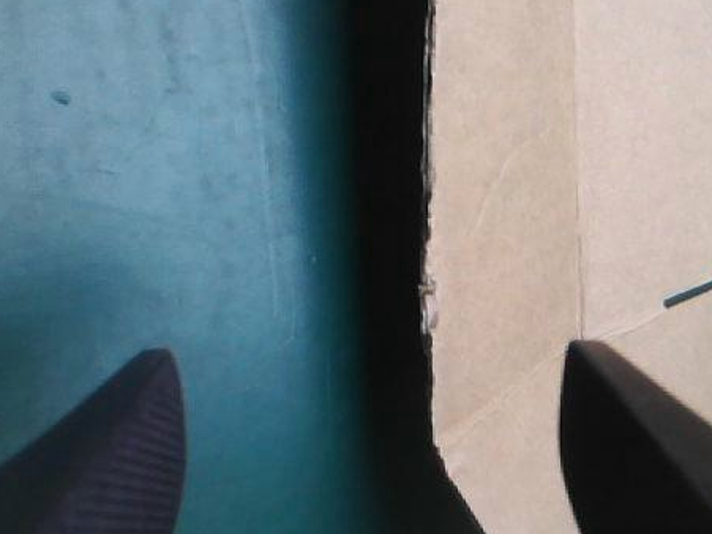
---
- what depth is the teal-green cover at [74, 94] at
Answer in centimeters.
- Estimated at 15.5 cm.
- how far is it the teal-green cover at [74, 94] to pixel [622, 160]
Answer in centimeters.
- 20.0 cm or so.
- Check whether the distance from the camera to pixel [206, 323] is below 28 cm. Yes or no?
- yes
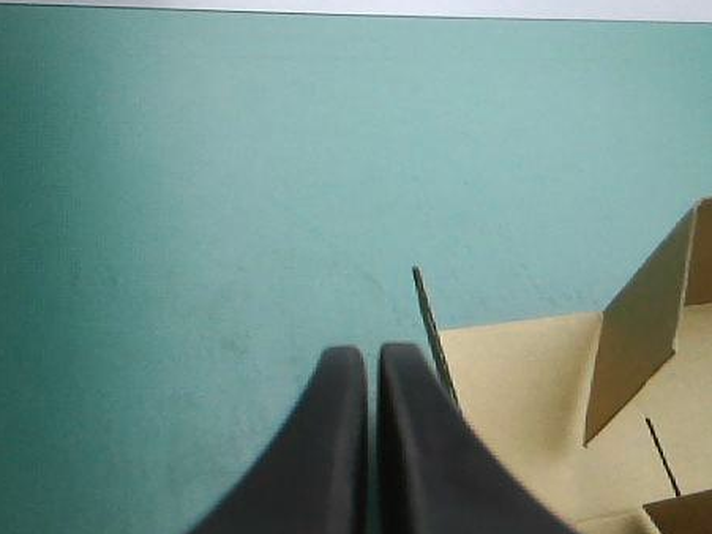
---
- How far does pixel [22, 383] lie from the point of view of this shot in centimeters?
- Its depth is about 39.5 cm.
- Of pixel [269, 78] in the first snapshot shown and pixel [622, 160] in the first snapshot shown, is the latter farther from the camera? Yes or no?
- yes
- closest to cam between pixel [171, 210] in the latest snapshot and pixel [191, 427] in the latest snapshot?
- Pixel [191, 427] in the latest snapshot is closer.
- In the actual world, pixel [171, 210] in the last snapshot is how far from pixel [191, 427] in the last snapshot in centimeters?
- The distance is about 14.2 cm.
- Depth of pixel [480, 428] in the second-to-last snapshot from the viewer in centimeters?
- It's roughly 21.5 cm from the lens.
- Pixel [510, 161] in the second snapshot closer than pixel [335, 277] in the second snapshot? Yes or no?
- no
